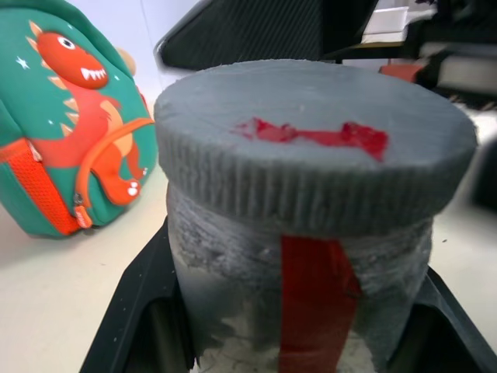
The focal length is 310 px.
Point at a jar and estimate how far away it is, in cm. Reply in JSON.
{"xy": [311, 171], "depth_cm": 4.8}
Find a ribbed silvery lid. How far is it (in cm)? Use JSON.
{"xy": [293, 184], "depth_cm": 4.9}
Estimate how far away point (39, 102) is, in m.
0.270
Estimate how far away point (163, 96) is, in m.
0.060
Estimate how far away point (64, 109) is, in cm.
28.3
